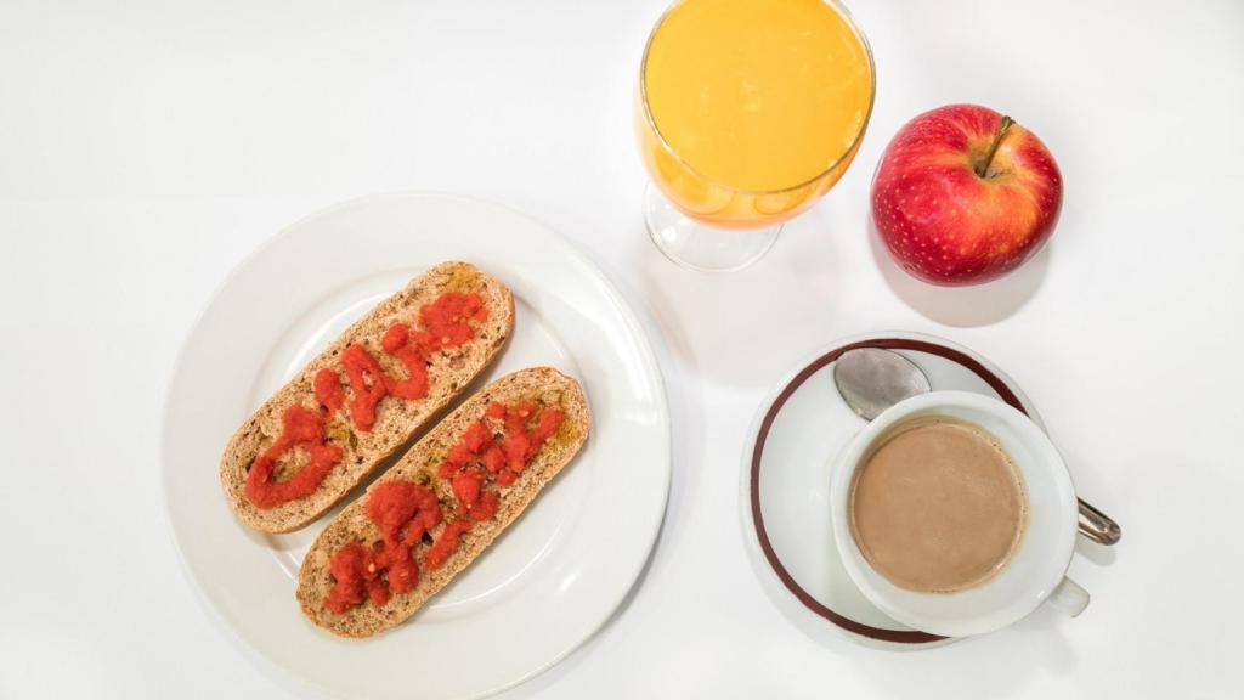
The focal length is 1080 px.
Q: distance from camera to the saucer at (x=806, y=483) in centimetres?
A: 48.4 centimeters
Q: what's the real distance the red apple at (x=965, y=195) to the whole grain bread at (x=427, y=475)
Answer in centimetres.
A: 27.0 centimeters
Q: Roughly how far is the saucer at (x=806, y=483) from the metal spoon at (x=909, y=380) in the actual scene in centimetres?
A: 6.5 centimeters
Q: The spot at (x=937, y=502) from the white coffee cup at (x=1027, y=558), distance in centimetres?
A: 4.1 centimeters
